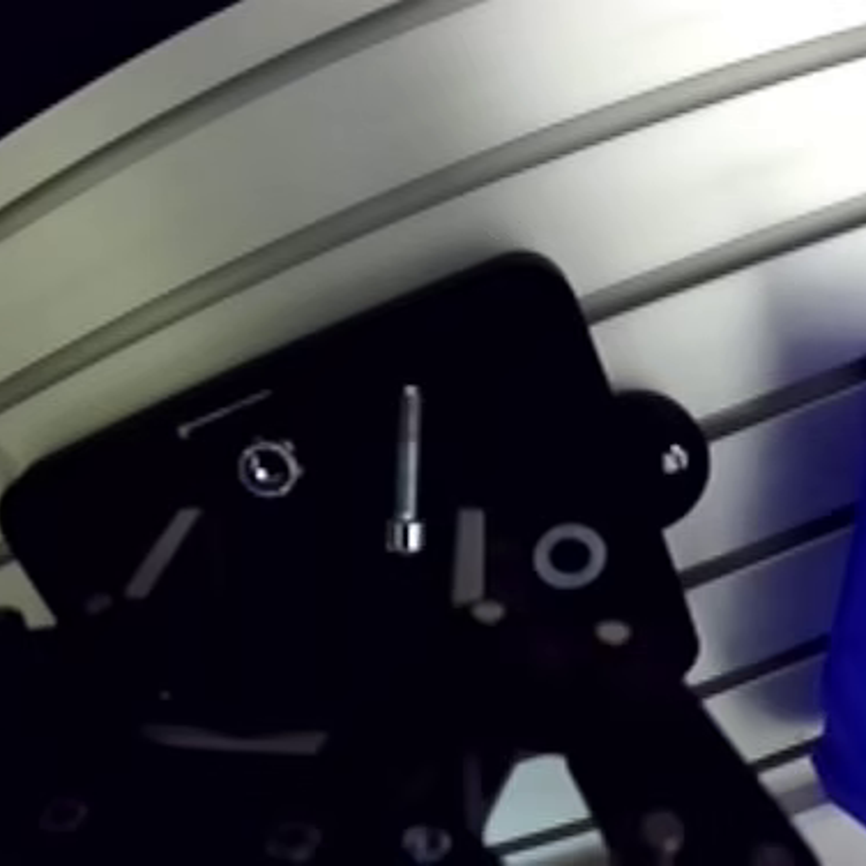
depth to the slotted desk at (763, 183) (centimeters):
24
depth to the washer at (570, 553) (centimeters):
28
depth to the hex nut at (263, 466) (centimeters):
26
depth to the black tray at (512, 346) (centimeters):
25
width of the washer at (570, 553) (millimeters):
23
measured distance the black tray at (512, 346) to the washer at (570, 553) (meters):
0.07
